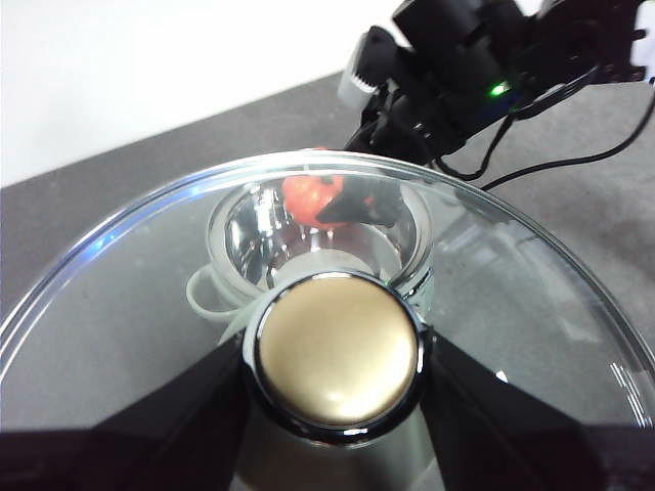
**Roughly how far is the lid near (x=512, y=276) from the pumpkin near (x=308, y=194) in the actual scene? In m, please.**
About 0.091 m

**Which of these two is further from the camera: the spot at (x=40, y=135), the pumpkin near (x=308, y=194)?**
The spot at (x=40, y=135)

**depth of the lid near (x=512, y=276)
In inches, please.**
About 7.5 in

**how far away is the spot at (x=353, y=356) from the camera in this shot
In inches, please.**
About 4.0 in

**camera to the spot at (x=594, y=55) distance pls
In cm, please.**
About 30.3 cm

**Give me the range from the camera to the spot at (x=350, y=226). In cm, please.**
About 19.8 cm

